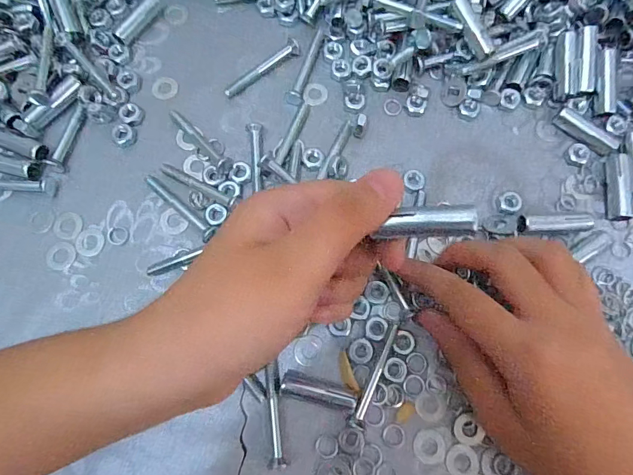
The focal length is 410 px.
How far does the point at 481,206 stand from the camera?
0.807 feet

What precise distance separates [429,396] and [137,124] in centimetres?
23.4

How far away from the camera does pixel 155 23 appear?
0.904ft

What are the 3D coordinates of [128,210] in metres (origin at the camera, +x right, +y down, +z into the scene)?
(-0.111, -0.016, 0.242)

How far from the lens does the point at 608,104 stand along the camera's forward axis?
25.2 centimetres

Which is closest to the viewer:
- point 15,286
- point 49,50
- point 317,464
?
point 317,464

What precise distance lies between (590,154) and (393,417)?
19.7 cm

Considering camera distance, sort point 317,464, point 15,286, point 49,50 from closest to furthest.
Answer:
point 317,464 < point 15,286 < point 49,50

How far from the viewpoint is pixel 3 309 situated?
226 millimetres

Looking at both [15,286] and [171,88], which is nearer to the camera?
[15,286]

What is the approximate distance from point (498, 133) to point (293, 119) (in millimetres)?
130

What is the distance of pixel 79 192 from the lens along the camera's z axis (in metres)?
0.244

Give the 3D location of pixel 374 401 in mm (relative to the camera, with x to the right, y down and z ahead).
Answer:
(30, 85, 213)

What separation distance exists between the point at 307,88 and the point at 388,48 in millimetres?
57

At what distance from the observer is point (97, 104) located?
254 mm

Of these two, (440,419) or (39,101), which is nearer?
(440,419)

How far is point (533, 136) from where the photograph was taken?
0.261 metres

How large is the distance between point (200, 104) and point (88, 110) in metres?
0.067

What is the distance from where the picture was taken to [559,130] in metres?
0.261

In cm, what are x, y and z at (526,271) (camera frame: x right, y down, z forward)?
(9.5, 1.5, 18.6)

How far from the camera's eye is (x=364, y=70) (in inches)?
10.38

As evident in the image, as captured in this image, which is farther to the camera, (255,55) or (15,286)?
(255,55)
